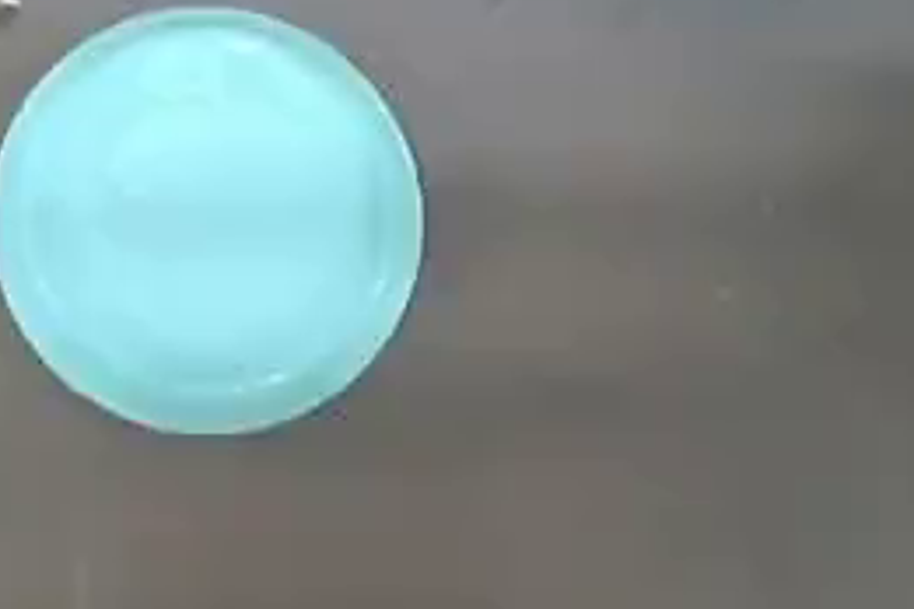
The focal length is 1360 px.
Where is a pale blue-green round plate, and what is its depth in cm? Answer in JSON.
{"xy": [208, 190], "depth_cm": 59.0}
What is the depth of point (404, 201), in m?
0.575
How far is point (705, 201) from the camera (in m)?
0.591
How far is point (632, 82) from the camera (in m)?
0.580
